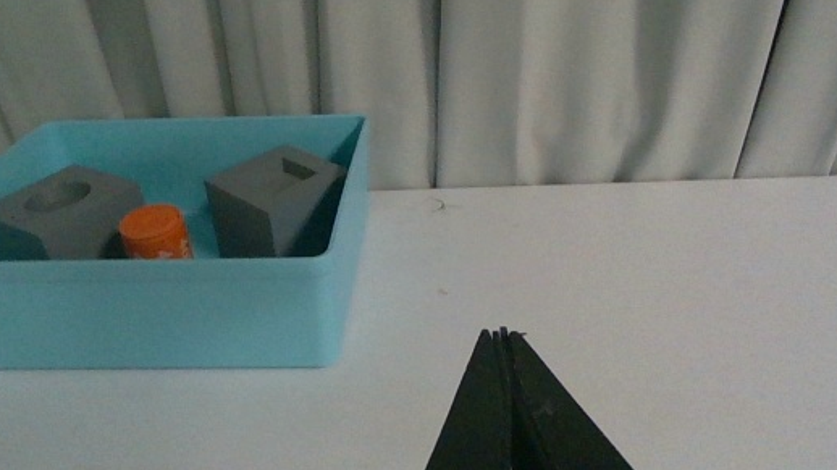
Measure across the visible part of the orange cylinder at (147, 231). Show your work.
True span ≈ 4.7 cm
Opposite edges: (120, 233), (186, 230)
Apparent span = √((186 − 120)² + (233 − 230)²) = 66 px
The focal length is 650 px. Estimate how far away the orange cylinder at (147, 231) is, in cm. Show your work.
Depth = focal length × true span / apparent span = 650 × 4.7 / 66 = 46.3 cm
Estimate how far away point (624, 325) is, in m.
0.505
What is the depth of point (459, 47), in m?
0.594
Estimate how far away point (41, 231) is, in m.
0.480
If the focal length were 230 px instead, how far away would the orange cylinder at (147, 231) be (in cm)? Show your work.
Depth = focal length × true span / apparent span = 230 × 4.7 / 66 = 16.4 cm
